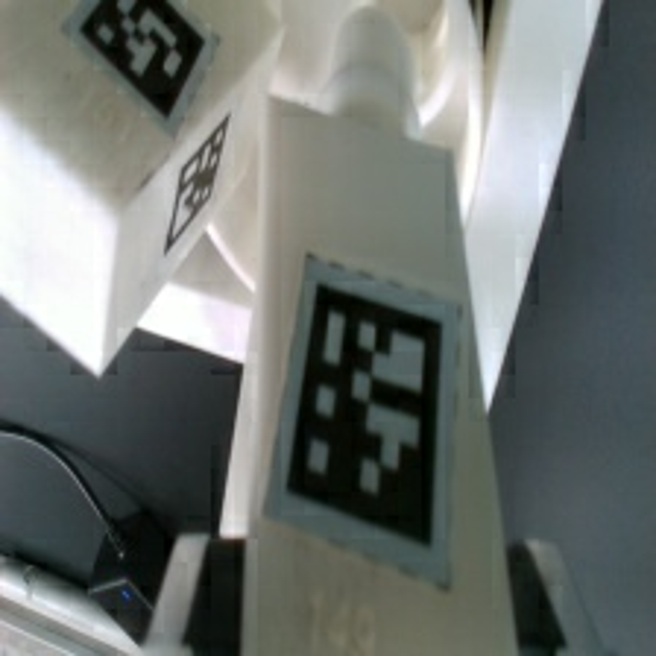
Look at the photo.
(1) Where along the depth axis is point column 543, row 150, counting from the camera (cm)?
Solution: 13.3 cm
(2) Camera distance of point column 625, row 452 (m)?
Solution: 0.215 m
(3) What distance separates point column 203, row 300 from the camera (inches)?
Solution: 7.3 in
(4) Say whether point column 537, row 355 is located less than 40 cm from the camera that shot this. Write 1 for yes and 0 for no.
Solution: 1
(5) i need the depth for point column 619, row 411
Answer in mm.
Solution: 206 mm
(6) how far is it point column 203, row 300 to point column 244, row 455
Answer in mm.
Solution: 66 mm
